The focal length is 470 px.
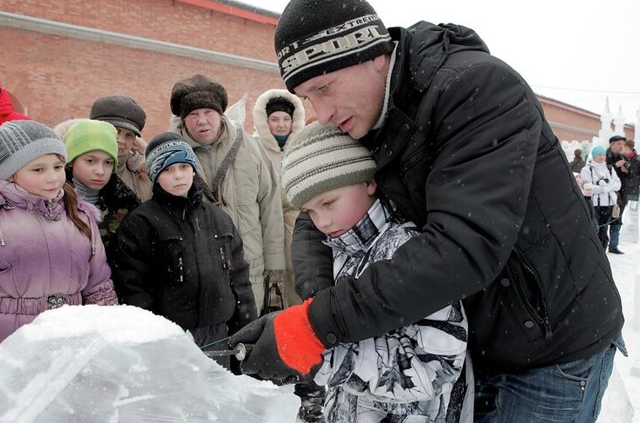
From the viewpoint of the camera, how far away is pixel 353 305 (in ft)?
3.50

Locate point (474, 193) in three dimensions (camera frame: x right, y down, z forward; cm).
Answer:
(33, -4, 100)

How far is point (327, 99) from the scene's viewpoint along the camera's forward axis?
1.25m

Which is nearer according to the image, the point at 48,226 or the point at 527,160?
the point at 527,160

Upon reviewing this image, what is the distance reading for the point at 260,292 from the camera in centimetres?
345

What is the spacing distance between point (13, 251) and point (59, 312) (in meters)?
1.22

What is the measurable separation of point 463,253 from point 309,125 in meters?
0.66

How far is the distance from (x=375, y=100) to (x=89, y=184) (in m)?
2.03

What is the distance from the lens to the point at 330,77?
3.96ft

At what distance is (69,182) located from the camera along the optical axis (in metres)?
2.65

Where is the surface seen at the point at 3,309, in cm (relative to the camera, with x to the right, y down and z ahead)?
(-133, 41, 197)

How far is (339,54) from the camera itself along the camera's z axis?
1.18 metres

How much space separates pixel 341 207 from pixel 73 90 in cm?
1175

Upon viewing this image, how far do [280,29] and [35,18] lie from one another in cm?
1167

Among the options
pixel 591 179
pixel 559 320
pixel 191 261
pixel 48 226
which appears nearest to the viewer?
pixel 559 320

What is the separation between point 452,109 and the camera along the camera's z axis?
1.07 m

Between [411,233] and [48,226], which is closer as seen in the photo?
[411,233]

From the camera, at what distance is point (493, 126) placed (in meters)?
1.03

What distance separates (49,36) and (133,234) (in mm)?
10627

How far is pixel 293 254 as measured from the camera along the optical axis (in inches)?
60.6

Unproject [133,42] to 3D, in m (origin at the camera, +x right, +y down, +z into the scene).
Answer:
(-4.74, -4.27, 11.95)

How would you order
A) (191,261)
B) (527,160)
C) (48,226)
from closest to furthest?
(527,160), (48,226), (191,261)

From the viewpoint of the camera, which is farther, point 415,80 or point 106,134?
point 106,134
